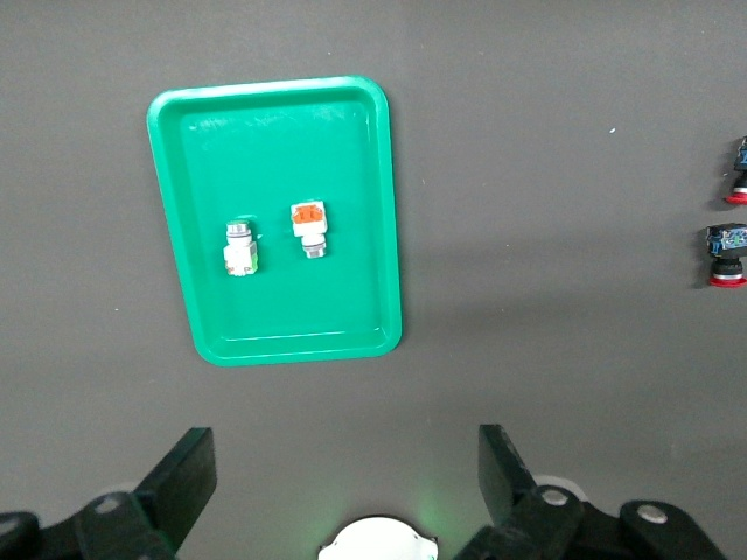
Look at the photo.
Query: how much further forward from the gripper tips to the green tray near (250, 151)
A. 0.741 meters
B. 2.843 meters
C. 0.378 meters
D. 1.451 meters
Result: C
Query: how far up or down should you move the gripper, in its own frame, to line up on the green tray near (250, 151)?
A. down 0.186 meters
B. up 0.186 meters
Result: B
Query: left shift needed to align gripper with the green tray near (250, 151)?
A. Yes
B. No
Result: A
